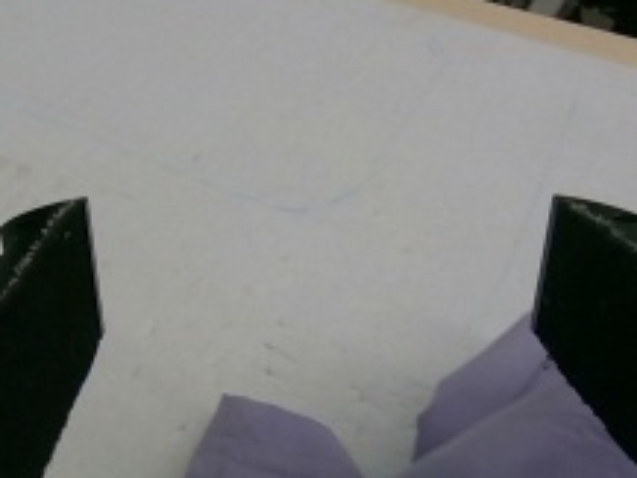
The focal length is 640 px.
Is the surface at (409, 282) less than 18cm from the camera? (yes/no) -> No
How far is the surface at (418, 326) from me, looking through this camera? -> Approximately 24.0cm.
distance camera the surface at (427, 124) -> I'd estimate 32.9cm.
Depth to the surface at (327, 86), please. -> The camera is 34.8cm from the surface at (327, 86).
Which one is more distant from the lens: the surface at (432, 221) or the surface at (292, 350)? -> It's the surface at (432, 221).
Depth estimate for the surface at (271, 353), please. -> The camera is 22.7cm from the surface at (271, 353).
